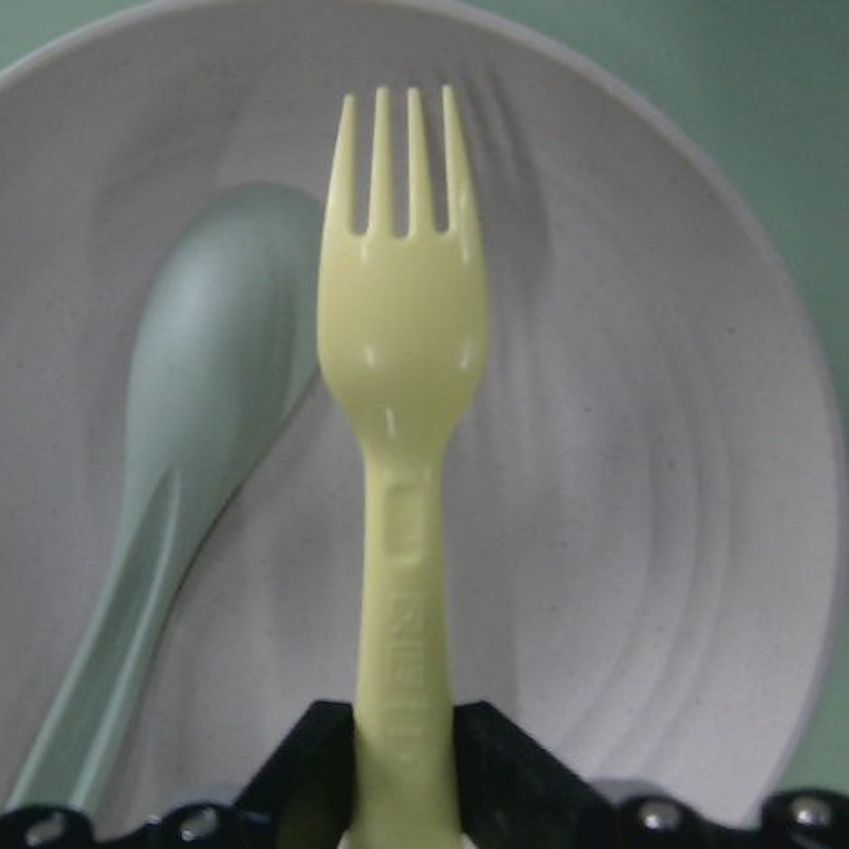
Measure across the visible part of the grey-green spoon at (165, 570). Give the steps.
Actual size ~ 12.9 cm
Edges: (106, 786), (271, 190)
Size in the image = sqrt((271 - 106)**2 + (786 - 190)**2) = 618 px
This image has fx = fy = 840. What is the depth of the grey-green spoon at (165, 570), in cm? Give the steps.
Distance from the camera = focal length * actual size / size in the image = 840 * 12.9 / 618 = 17.5 cm
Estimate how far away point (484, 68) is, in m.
0.155
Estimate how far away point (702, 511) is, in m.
0.170
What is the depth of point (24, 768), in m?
0.179
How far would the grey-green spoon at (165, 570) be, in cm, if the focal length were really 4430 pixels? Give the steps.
Distance from the camera = focal length * actual size / size in the image = 4430 * 12.9 / 618 = 92.5 cm
